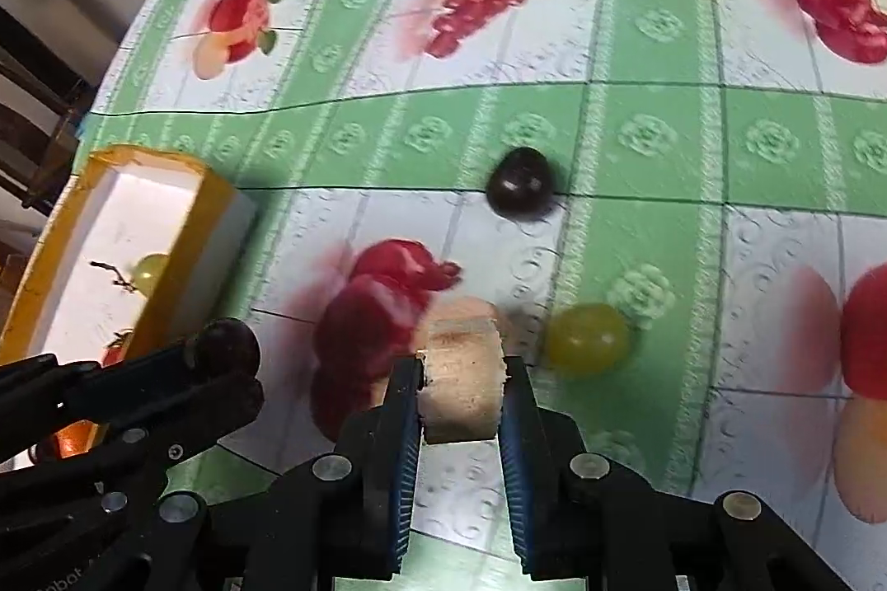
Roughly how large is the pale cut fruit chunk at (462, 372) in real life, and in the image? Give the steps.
Real size ≈ 2.9 cm
Opposite edges: (462, 320), (462, 441)
Size in pixels = 441 - 320 = 121 px
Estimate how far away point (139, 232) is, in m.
0.294
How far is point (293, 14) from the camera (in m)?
0.327
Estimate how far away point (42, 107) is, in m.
1.335
